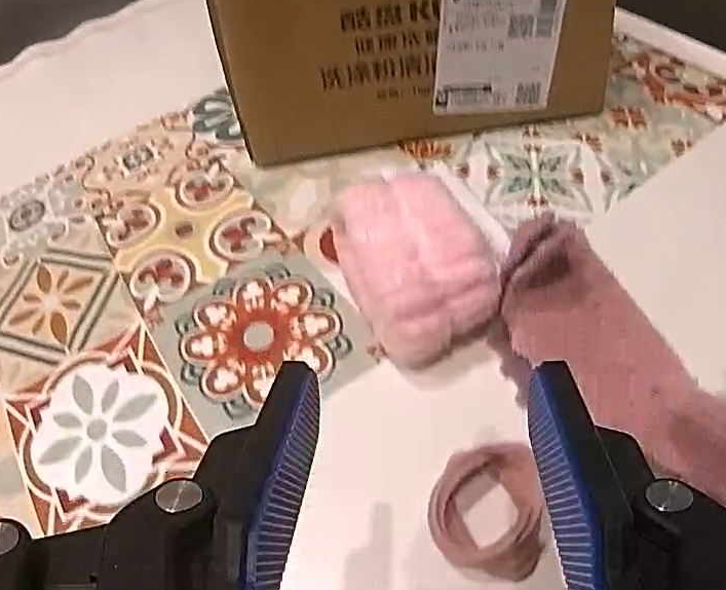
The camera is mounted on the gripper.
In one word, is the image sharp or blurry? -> Blurry
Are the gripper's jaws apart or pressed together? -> The gripper's jaws are apart.
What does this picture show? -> A gripper with two blue-padded jaws is held over a white table with a patterned tile-style covering, a cardboard box, a fluffy pink bundle, a long mauve cloth and a mauve ring-shaped item.
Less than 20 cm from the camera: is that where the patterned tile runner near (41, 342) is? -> no
